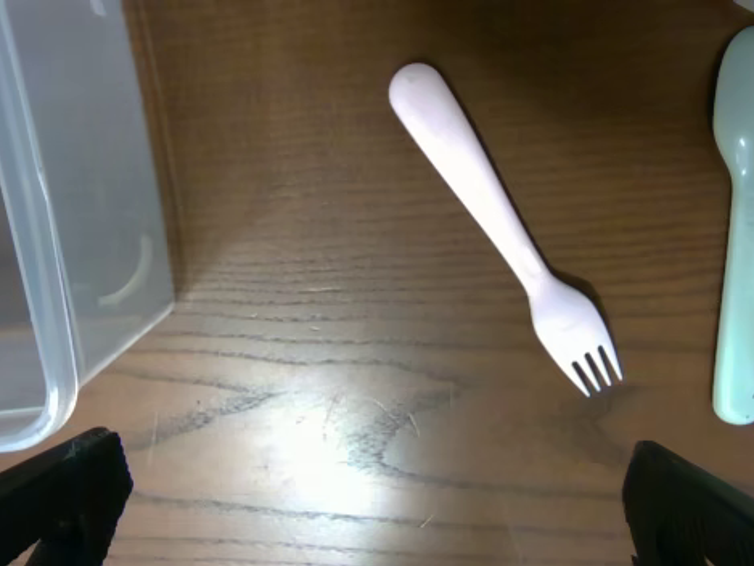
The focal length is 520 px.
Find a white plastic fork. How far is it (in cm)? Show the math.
Pixel: (571, 330)
Edges: (399, 70), (608, 385)
Apparent size = sqrt((608 - 399)^2 + (385 - 70)^2) = 378 px
Physical size: about 15.9 cm
Distance from the camera = focal length * physical size / apparent size = 520 * 15.9 / 378 = 21.9 cm
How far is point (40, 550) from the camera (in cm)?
7.9
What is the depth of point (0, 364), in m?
0.246
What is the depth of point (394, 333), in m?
0.231
